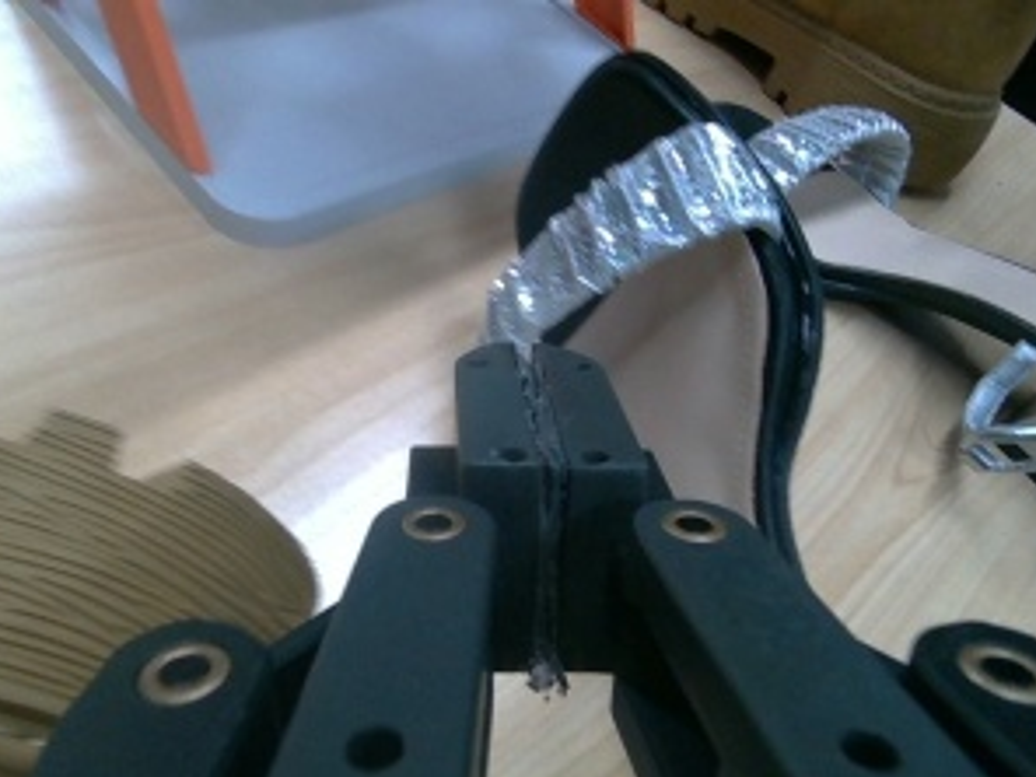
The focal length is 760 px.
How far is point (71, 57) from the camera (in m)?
0.28
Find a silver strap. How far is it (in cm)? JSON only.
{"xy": [687, 194], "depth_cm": 17.2}
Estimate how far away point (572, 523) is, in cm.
8.5
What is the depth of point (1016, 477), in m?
0.28
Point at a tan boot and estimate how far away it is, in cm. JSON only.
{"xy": [918, 61], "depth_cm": 35.0}
